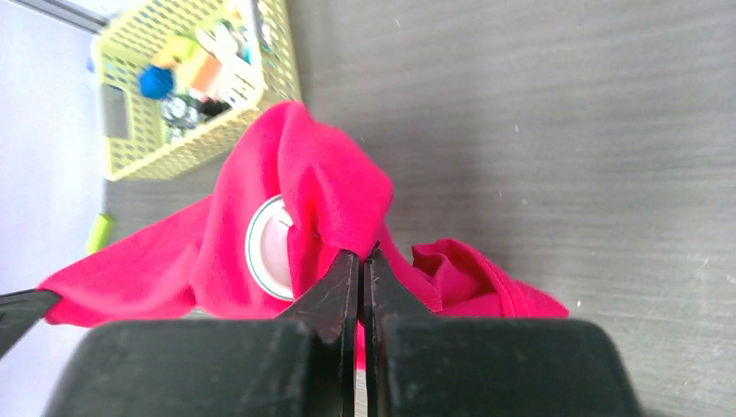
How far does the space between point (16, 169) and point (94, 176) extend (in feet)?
0.365

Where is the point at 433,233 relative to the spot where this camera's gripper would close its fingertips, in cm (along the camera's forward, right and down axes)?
(21.0, 6.4, 0.5)

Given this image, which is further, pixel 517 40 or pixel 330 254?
pixel 517 40

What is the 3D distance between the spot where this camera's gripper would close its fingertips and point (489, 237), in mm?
215

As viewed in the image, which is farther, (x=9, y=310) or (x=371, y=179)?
(x=9, y=310)

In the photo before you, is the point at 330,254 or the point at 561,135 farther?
the point at 561,135

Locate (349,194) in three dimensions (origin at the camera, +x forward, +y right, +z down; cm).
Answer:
(14.4, -0.8, -0.6)

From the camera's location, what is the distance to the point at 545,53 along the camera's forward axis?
0.318 metres

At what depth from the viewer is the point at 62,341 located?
666 mm

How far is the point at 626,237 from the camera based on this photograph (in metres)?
0.285

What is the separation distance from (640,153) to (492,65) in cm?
14.1

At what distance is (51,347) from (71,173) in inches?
12.24

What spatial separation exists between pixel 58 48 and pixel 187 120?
0.355 metres

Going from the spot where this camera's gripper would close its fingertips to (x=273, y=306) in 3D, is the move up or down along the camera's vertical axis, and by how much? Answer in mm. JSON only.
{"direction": "down", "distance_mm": 25}

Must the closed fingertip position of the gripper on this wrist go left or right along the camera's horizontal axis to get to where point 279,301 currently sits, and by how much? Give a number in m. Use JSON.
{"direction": "left", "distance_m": 0.035}

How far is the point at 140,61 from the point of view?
0.562 m

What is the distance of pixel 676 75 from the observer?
0.274 meters

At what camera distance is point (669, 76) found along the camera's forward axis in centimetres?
27.6

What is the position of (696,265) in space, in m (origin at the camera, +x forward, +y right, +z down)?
(0.264, 0.232, 0.039)

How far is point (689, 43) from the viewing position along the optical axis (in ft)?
0.892

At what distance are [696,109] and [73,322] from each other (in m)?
0.538

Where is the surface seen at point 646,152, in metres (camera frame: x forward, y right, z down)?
(0.281, 0.209, -0.043)

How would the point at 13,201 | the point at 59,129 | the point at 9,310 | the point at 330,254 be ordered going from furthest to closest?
1. the point at 59,129
2. the point at 13,201
3. the point at 9,310
4. the point at 330,254

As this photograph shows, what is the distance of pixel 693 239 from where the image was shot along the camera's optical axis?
266mm

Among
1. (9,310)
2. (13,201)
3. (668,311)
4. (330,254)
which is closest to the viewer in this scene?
(330,254)

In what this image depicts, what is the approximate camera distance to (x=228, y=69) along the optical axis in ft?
1.588

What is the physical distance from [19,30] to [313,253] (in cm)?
79.7
